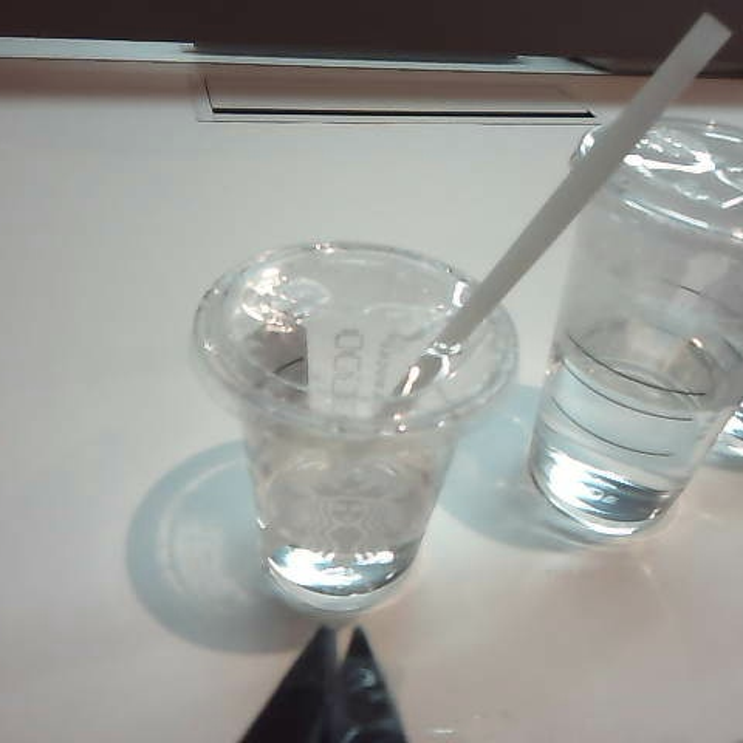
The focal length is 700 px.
In the gripper frame, the tall cup at x=708, y=240's up/down displacement from the approach line is 1.5 centimeters up.
The distance from the fingertips to the straw at x=708, y=34 is 14.6 centimeters.
In the left-right direction, the tall cup at x=708, y=240 is displaced from the claw by 9.2 centimeters to the right.
The forward offset of the tall cup at x=708, y=240 from the gripper's fingertips along the gripper's pointing direction is 12.9 centimeters.
